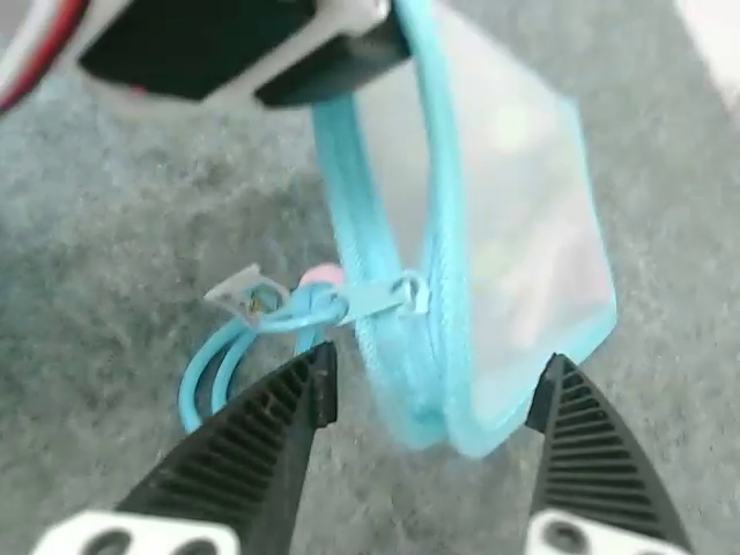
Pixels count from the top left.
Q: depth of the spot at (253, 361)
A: ~21.3 centimeters.
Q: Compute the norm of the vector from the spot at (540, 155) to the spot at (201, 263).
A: ~19.7 centimeters.
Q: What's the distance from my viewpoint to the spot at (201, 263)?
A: ~21.7 centimeters.
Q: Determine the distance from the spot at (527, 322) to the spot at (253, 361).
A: ~13.9 centimeters.
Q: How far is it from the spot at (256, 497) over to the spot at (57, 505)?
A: ~13.7 centimeters.
